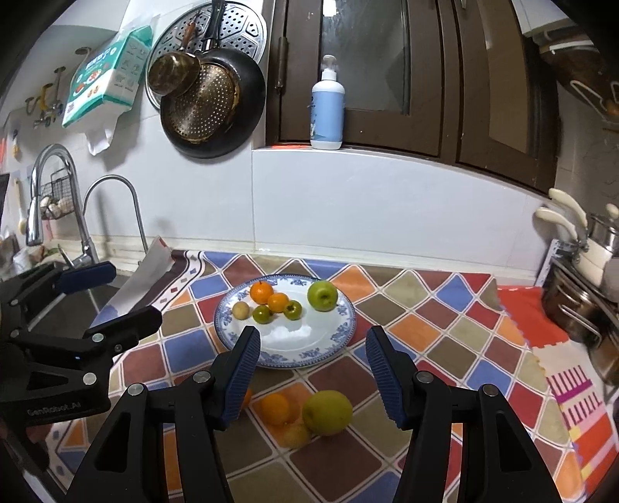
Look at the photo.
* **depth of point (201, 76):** 0.28 meters
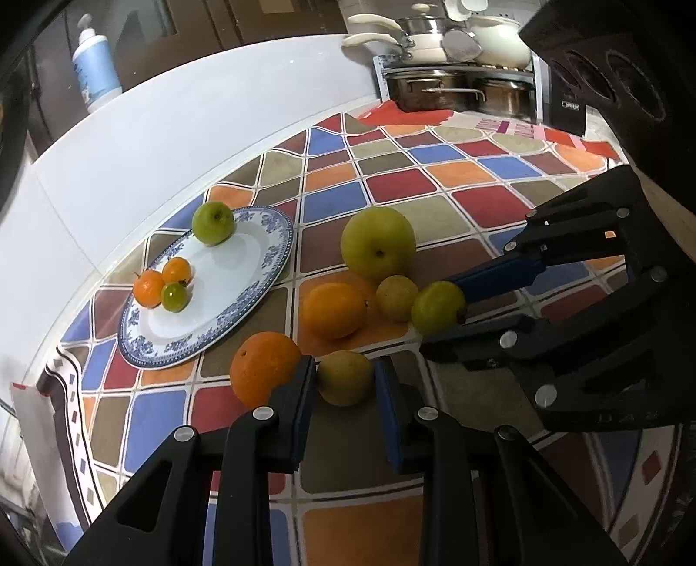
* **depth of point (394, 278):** 0.15 meters
